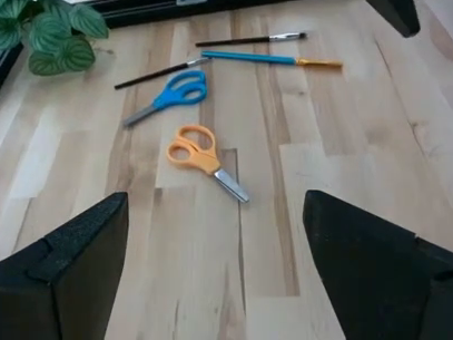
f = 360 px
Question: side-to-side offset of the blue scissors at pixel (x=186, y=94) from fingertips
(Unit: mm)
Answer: left 8 millimeters

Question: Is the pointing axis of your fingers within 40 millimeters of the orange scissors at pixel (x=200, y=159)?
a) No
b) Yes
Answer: a) No

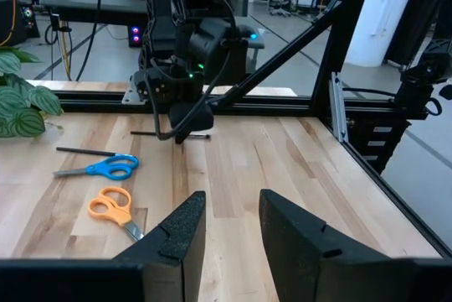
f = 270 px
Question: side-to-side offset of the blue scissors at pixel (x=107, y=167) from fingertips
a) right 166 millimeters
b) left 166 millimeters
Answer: b) left 166 millimeters

